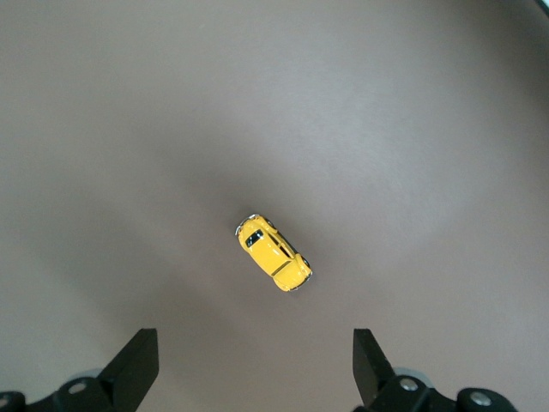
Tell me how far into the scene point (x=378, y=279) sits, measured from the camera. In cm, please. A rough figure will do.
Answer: roughly 44 cm
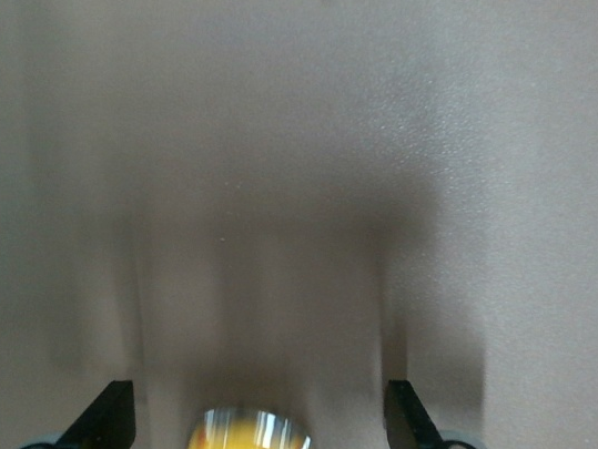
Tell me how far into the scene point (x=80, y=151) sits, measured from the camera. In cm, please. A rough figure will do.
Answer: roughly 15 cm
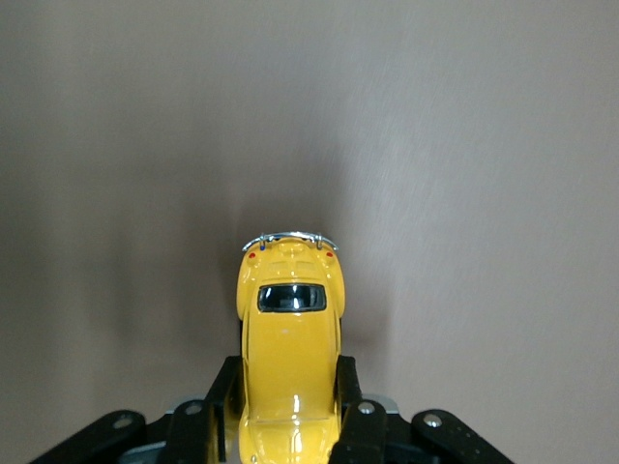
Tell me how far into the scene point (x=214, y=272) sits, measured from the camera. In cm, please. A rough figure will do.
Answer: roughly 17 cm
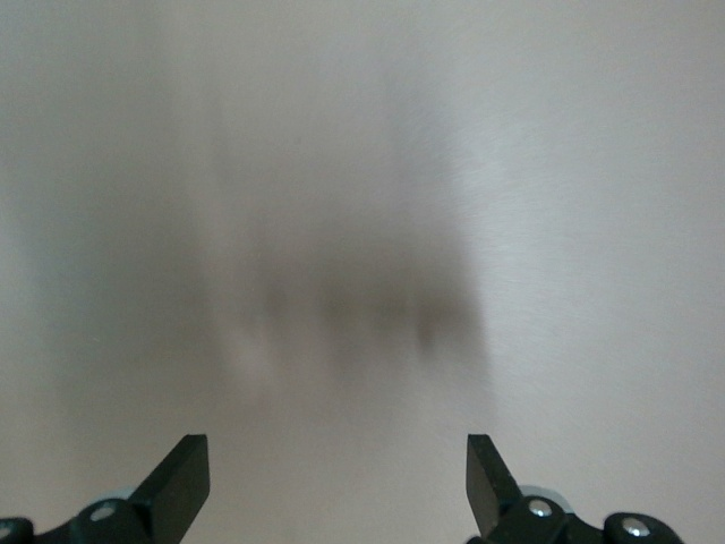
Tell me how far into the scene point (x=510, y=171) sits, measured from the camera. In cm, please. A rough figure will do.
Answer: roughly 22 cm
